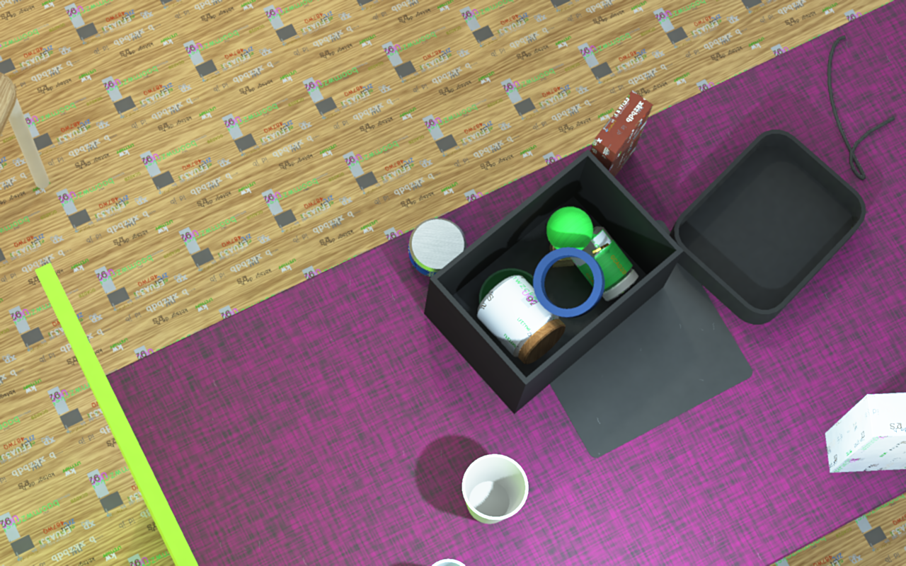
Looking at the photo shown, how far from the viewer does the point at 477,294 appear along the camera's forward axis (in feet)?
9.227

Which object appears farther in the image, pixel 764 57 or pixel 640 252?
pixel 764 57

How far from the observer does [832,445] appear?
9.014 feet

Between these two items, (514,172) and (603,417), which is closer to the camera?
(603,417)

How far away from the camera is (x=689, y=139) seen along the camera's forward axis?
2.914 meters

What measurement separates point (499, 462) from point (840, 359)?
55.4 centimetres

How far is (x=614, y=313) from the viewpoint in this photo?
268.0cm

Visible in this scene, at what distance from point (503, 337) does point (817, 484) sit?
51.0cm

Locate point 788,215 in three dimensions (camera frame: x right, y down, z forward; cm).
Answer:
(50.8, -10.2, 288.1)

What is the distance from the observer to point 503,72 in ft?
12.866

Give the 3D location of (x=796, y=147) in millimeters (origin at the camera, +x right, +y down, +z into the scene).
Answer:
(519, -205, 2872)

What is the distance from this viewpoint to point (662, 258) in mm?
2740

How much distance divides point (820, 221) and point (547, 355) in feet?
1.549

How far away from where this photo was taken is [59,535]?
11.734ft

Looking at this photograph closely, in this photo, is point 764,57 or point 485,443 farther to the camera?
point 764,57

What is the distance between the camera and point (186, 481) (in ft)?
8.875

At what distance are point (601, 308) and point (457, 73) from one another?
3.972ft
